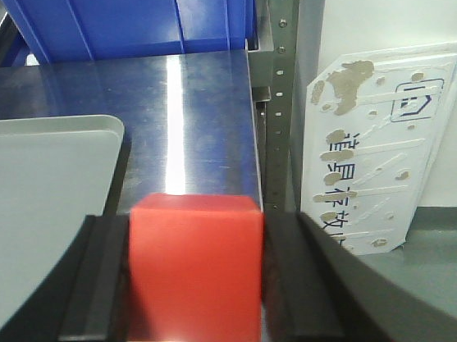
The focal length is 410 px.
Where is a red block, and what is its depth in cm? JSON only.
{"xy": [195, 245], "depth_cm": 9.7}
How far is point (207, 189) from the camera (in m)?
0.388
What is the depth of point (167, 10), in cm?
53.7
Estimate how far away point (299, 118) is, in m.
0.928
